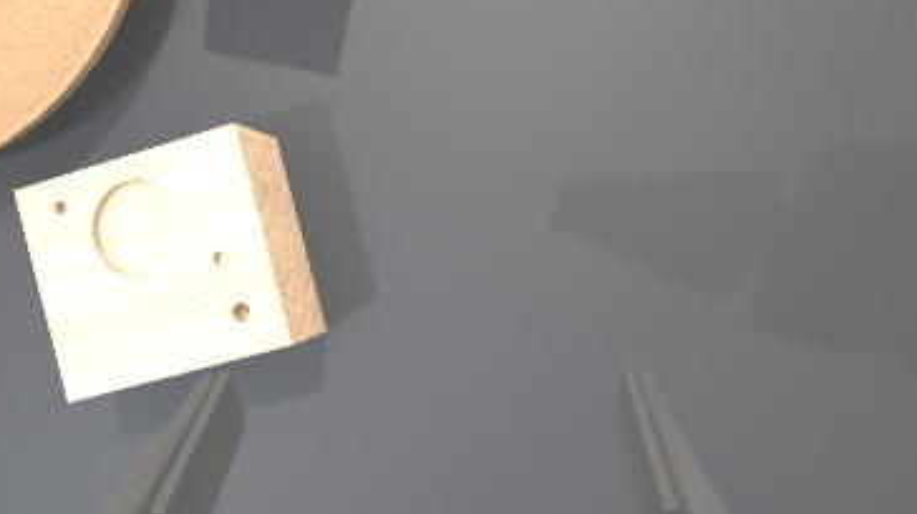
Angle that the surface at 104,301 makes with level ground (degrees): 0
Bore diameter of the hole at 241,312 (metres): 0.006
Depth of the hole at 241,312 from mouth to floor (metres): 0.006
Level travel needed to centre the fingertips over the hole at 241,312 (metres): 0.074
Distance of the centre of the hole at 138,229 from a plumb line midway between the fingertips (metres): 0.114
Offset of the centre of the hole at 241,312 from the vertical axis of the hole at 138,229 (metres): 0.044
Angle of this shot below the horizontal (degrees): 82
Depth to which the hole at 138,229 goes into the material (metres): 0.003
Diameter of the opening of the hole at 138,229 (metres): 0.033
